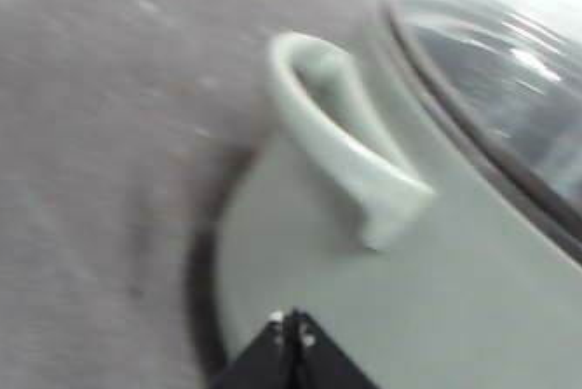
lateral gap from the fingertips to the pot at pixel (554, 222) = Right 2.5 inches
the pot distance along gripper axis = 2.3 inches
